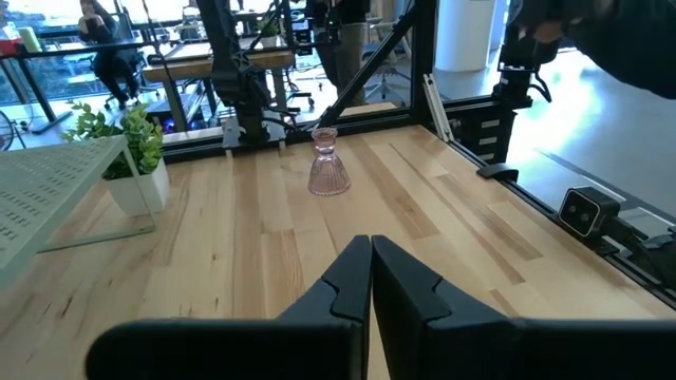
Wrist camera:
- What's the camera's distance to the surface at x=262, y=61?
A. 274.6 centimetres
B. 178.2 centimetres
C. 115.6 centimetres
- B
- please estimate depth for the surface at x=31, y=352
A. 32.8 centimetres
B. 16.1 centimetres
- A
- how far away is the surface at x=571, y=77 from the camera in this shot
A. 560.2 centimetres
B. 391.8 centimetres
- B
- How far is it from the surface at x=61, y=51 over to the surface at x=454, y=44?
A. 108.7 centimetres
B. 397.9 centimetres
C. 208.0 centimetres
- B
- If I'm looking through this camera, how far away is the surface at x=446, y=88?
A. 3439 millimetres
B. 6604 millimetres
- A
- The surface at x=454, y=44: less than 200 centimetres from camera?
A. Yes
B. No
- B
